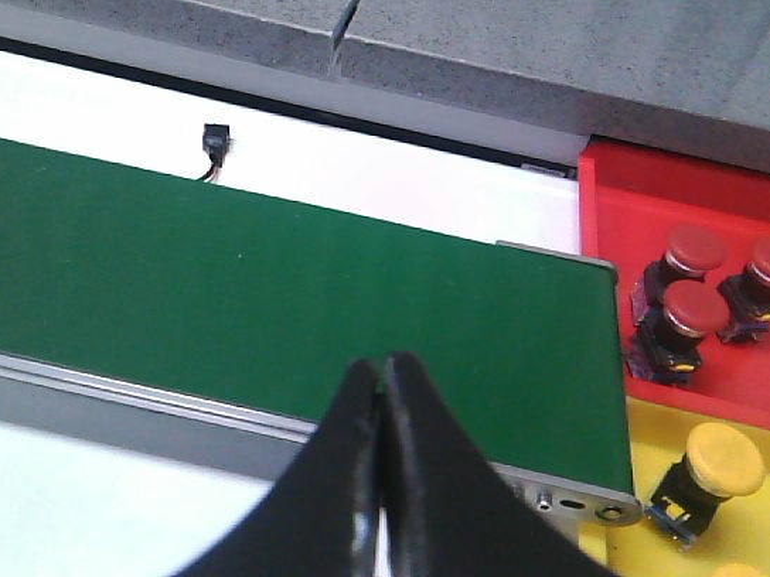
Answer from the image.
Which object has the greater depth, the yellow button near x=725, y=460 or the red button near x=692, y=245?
The red button.
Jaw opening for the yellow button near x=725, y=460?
0.036 m.
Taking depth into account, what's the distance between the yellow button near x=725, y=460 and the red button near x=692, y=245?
0.154 m.
